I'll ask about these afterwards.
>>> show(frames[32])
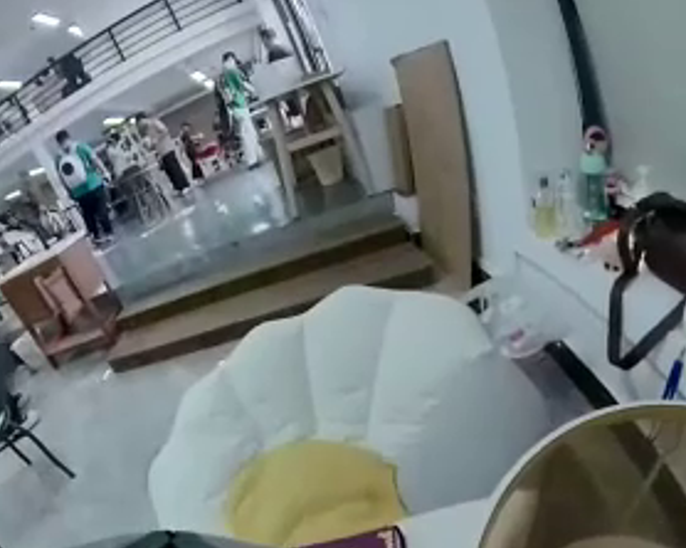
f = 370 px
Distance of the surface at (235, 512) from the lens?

Approximately 28.9 in

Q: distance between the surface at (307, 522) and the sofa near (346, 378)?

Approximately 14.3 in

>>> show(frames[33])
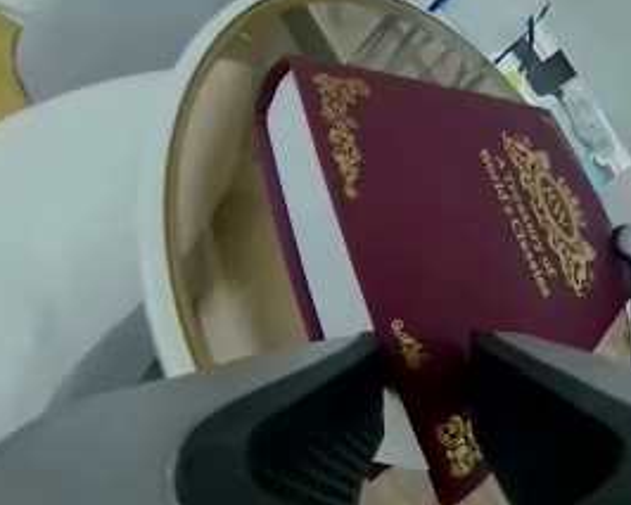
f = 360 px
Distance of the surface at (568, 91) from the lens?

Approximately 21.9 in

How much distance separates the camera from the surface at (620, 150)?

Approximately 22.1 in

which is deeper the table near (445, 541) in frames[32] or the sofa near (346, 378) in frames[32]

The sofa

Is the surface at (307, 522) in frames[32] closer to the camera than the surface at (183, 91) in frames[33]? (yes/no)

No

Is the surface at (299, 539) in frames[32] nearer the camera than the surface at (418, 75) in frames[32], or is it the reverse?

The surface at (299, 539) in frames[32]

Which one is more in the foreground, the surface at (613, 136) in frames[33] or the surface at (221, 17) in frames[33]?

The surface at (221, 17) in frames[33]

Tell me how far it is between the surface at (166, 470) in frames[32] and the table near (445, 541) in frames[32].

Approximately 26.8 in

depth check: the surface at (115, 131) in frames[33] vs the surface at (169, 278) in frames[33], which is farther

The surface at (115, 131) in frames[33]

